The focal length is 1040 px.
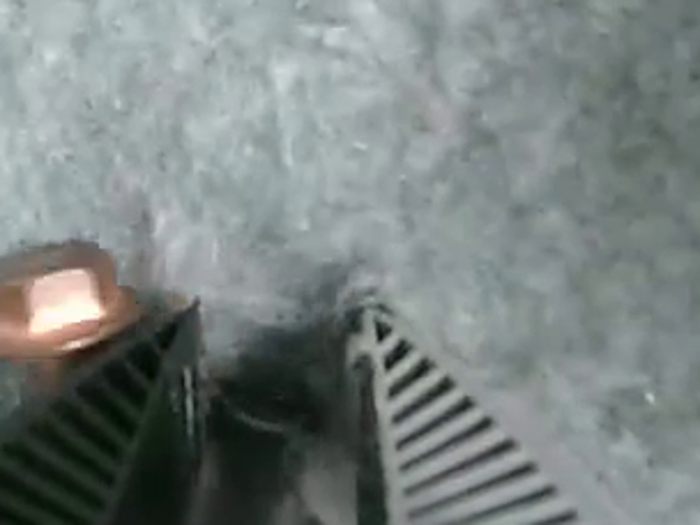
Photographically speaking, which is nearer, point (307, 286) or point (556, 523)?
point (556, 523)

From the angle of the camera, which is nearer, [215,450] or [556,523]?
[556,523]

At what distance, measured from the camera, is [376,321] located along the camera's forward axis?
116 mm

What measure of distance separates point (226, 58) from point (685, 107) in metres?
0.049

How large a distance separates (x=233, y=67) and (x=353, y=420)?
0.041 m

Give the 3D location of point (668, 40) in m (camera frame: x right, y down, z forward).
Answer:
(0.033, -0.023, 0.110)

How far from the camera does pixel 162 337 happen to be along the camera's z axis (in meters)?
0.117

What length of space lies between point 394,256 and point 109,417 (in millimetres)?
37

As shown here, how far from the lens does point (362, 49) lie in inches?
4.46

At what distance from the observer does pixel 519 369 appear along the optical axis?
123 millimetres

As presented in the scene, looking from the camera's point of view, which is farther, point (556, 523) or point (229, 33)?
point (229, 33)

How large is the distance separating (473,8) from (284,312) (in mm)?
41

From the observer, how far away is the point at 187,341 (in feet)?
0.386

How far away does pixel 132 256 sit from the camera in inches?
4.87

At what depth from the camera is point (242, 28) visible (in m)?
0.114

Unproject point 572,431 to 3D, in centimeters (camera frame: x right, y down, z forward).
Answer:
(2.5, 1.9, 12.4)

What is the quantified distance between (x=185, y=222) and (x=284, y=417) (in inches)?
1.00

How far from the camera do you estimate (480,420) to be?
0.333 ft

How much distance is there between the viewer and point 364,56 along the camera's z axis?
0.113m

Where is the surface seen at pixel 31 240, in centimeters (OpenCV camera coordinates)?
(-3.9, -0.3, 12.5)
